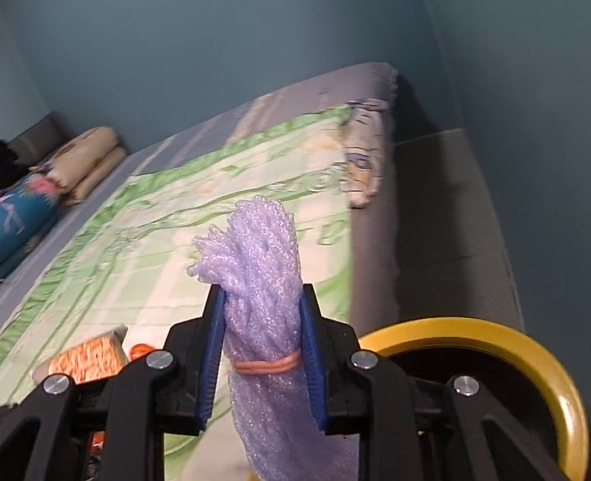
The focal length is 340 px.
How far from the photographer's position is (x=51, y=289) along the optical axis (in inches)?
36.25

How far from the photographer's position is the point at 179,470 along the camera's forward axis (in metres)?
0.326

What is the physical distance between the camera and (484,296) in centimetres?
86.2

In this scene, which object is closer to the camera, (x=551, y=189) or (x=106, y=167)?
(x=551, y=189)

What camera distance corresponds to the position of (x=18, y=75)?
1819 millimetres

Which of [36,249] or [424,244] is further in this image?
[36,249]

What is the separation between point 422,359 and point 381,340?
0.048m

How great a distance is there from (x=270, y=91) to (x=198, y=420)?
1.821m

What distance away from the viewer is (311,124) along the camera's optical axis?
88.1cm

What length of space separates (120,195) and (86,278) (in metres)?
0.529

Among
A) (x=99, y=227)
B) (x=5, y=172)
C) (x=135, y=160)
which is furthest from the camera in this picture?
(x=135, y=160)

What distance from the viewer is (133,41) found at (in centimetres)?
161.1

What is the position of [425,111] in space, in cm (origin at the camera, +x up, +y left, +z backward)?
(63.0, -66.7, -155.6)

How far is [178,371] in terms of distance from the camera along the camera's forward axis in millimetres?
78

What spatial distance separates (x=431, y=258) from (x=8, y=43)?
126.53 inches

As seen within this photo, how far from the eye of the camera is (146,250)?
0.817 meters

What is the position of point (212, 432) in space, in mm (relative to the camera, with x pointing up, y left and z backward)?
(-234, 93, -361)

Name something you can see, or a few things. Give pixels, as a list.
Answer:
- foam net (263, 302)
